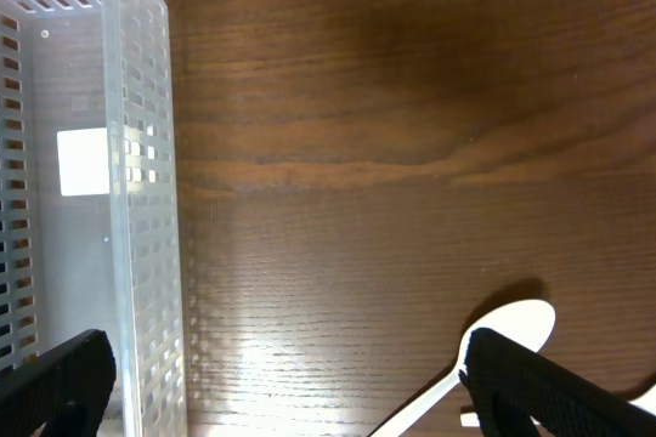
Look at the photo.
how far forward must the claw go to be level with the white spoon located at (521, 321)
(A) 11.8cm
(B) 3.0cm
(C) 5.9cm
A
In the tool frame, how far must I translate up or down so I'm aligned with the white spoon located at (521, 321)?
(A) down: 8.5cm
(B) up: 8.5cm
A
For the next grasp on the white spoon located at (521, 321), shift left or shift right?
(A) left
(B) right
B
